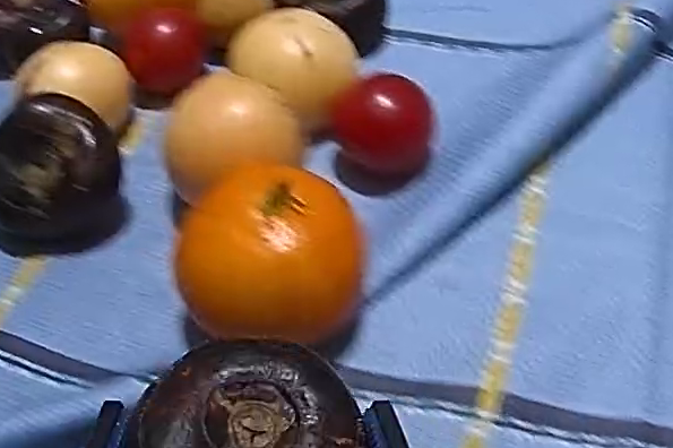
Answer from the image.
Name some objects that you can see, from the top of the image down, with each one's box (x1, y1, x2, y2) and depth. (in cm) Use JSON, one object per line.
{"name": "red cherry tomato", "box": [121, 7, 208, 96], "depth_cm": 23.0}
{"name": "red cherry tomato", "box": [331, 74, 434, 176], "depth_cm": 19.1}

